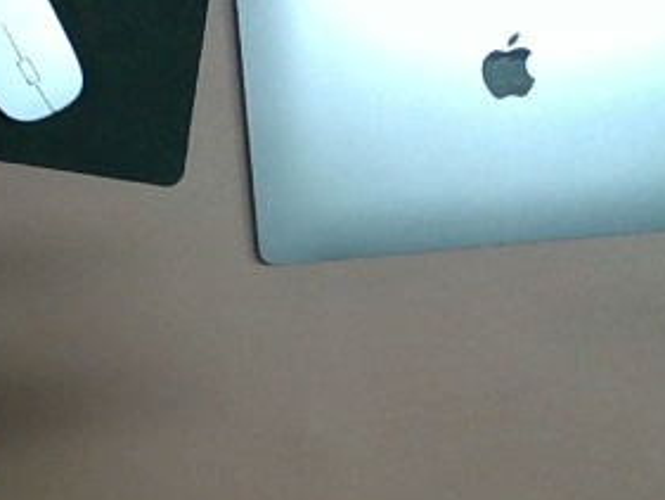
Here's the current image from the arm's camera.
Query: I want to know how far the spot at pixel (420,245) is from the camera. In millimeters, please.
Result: 563 millimeters from the camera.
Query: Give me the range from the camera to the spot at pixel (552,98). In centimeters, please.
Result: About 55.3 centimeters.
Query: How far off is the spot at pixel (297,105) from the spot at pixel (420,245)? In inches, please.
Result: It's about 4.4 inches.
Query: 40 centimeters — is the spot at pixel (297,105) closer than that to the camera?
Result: no
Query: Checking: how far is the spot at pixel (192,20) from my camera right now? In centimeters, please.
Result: Depth: 52.4 centimeters.
